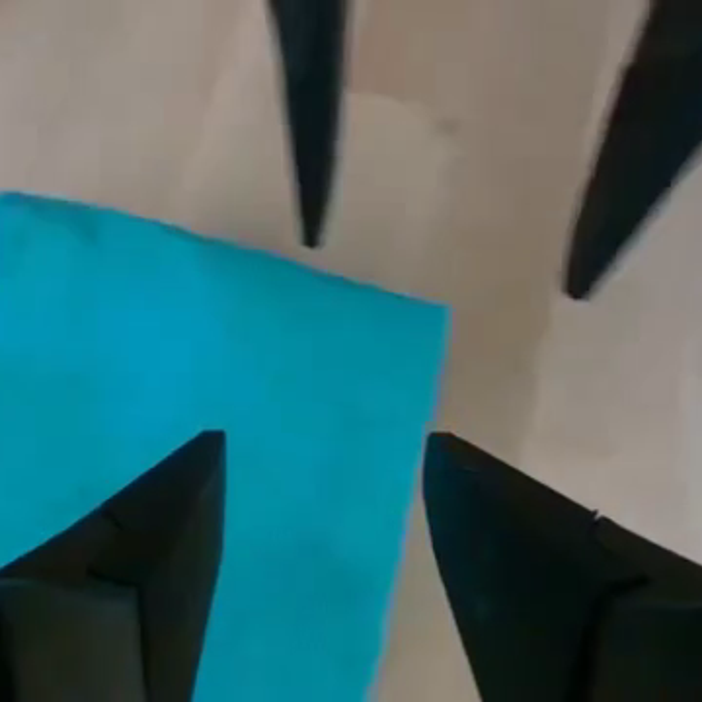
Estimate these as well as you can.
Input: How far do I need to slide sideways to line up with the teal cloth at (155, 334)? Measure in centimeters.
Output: From here, 5.0 centimeters to the left.
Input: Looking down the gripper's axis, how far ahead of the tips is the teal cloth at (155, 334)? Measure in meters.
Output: 0.107 meters.
